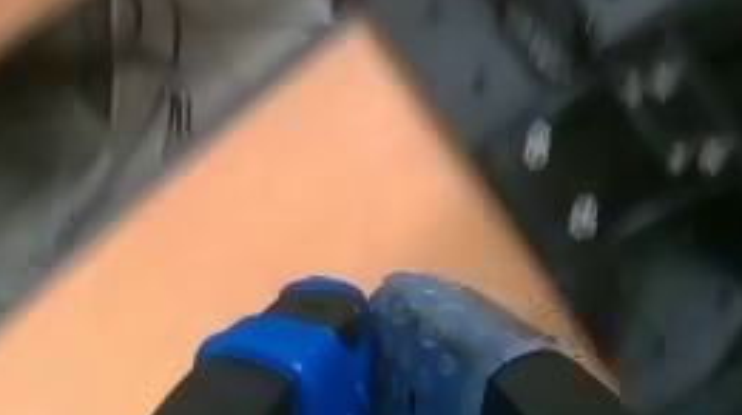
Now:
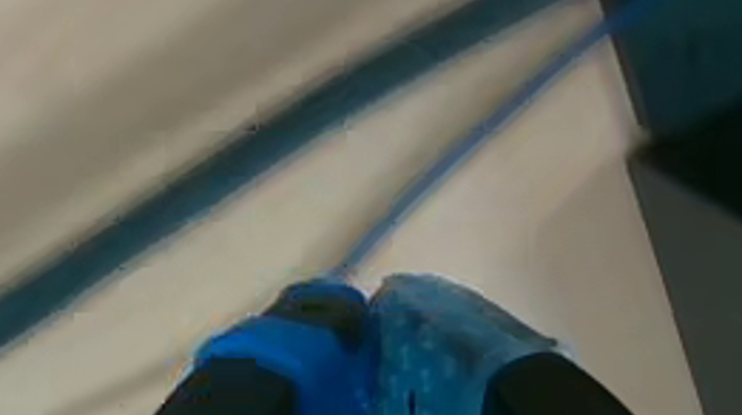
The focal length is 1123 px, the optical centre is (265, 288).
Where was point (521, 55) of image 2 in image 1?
out of view
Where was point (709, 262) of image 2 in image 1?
out of view
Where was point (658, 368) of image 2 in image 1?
out of view
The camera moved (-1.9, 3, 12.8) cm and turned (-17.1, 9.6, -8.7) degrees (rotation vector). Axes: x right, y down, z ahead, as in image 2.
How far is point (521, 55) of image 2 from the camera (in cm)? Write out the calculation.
In image 1: out of view, so can't triangulate
Depth ≈ 32.3 cm
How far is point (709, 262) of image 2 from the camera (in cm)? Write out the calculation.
In image 1: out of view, so can't triangulate
Depth ≈ 31.6 cm
